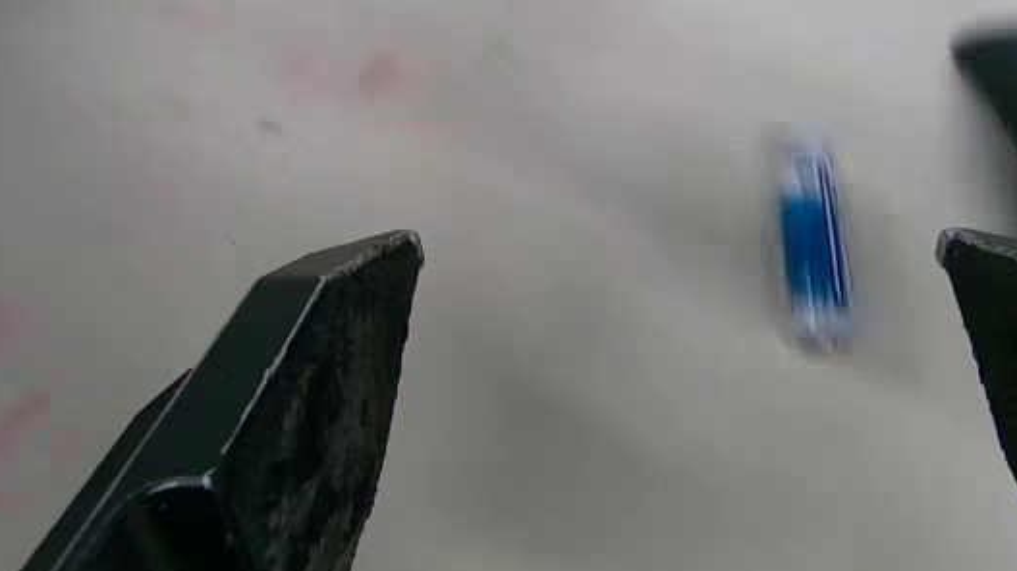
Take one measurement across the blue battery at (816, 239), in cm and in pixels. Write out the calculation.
Actual span ~ 1.4 cm
Edge pixels: (781, 243), (844, 236)
Span in pixels = sqrt((844 - 781)**2 + (243 - 236)**2) = 63 px
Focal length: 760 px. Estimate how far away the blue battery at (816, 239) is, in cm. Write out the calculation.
Distance from the camera = focal length * actual span / span in pixels = 760 * 1.4 / 63 = 16.9 cm
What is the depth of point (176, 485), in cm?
5.4
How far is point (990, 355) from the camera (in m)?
0.089
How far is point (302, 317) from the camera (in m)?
0.066
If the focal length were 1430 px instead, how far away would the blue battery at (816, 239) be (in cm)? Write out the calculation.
Distance from the camera = focal length * actual span / span in pixels = 1430 * 1.4 / 63 = 31.8 cm
